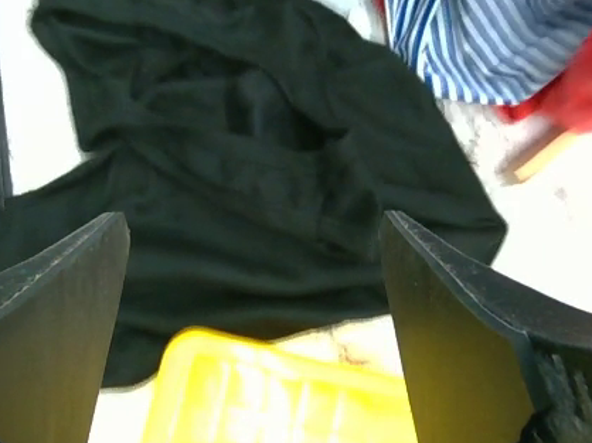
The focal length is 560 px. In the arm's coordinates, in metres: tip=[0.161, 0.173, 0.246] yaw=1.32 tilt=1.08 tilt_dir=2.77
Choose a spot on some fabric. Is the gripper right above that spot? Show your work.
Fabric: at (247, 139)
Spot straight below the gripper: (190, 248)
Offset right in the image ≈ 0.029 m
Offset up in the image ≈ 0.062 m
Image right, in the arm's axes = (cos(yaw), sin(yaw)) = (cos(1.32), sin(1.32)) = (0.248, 0.969)
Image up, in the arm's axes = (-sin(yaw), cos(yaw)) = (-0.969, 0.248)
Move = offset right · image right + offset up · image up = 0.029 · (0.248, 0.969) + 0.062 · (-0.969, 0.248) = (-0.053, 0.043) m
Goal = tip + move = (0.161, 0.173) + (-0.053, 0.043) = (0.108, 0.216) m
Length of the move = √((-0.053)² + 0.043²) = 0.068 m
Lined up (within 0.02 m)? 0.068 ≥ 0.02, so no
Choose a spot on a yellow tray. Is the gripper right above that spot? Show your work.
Yellow tray: at (247, 415)
Spot straight below the gripper: (190, 248)
Offset right in the image ≈ 0.041 m
Offset up in the image ≈ -0.105 m
Image right, in the arm's axes = (cos(yaw), sin(yaw)) = (cos(1.32), sin(1.32)) = (0.248, 0.969)
Image up, in the arm's axes = (-sin(yaw), cos(yaw)) = (-0.969, 0.248)
Move = offset right · image right + offset up · image up = 0.041 · (0.248, 0.969) + (-0.105) · (-0.969, 0.248) = (0.112, 0.014) m
Goal = tip + move = (0.161, 0.173) + (0.112, 0.014) = (0.273, 0.187) m
Length of the move = √(0.112² + 0.014²) = 0.113 m
Lined up (within 0.02 m)? 0.113 ≥ 0.02, so no
